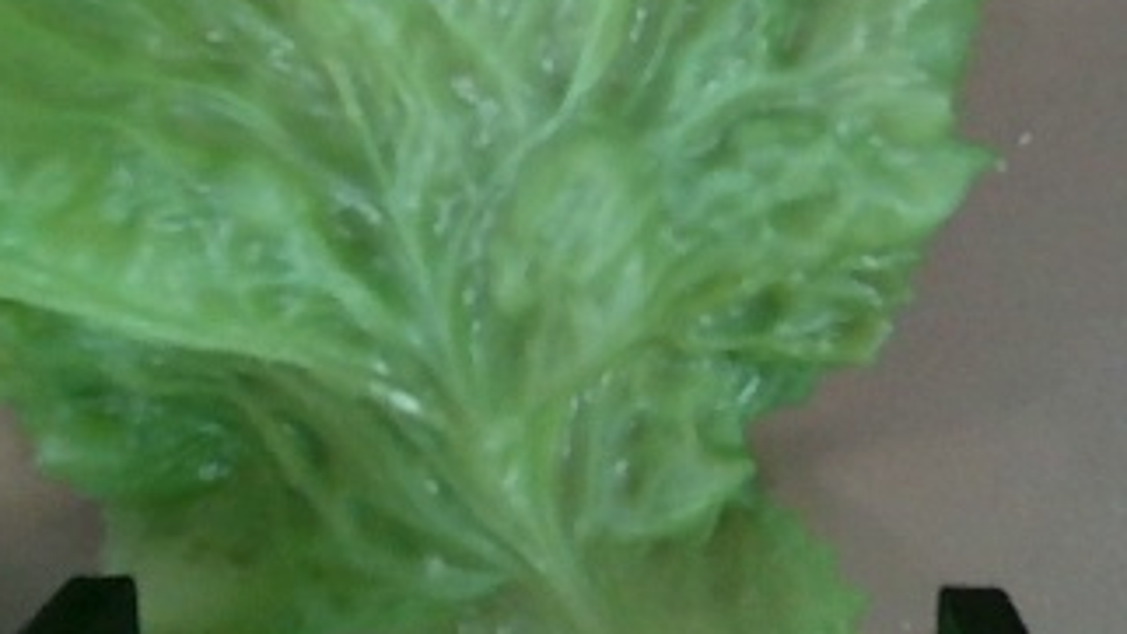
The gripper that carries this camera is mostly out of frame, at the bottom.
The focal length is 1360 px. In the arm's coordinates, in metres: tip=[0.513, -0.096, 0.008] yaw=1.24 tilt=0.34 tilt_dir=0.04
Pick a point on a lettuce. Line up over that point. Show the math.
Lettuce: at (393, 89)
Where the gripper would land: (549, 614)
Gap right in the image ≈ -0.013 m
Gap up in the image ≈ 0.072 m
Image right, in the arm's axes = (cos(yaw), sin(yaw)) = (cos(1.24), sin(1.24)) = (0.325, 0.946)
Image up, in the arm's axes = (-sin(yaw), cos(yaw)) = (-0.946, 0.325)
Move = gap right · image right + gap up · image up = -0.013 · (0.325, 0.946) + 0.072 · (-0.946, 0.325) = (-0.072, 0.011) m
Target = tip + move = (0.513, -0.096) + (-0.072, 0.011) = (0.441, -0.085) m
Distance to move = √((-0.072)² + 0.011²) = 0.073 m
Lined up to begin with (within 0.02 m)? 0.073 ≥ 0.02, so no
